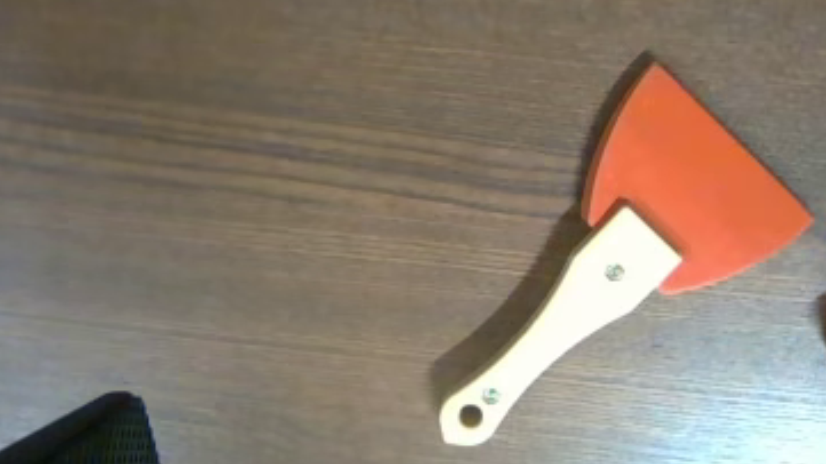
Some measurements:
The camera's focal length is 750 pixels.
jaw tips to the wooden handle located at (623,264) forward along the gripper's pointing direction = 19.5 centimeters
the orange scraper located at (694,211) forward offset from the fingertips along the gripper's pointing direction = 20.9 centimeters
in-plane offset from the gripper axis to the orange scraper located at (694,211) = 8.1 centimeters to the right / 8.1 centimeters down
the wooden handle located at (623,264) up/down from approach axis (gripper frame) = 9.9 centimeters down
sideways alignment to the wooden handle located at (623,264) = 5.0 centimeters to the right
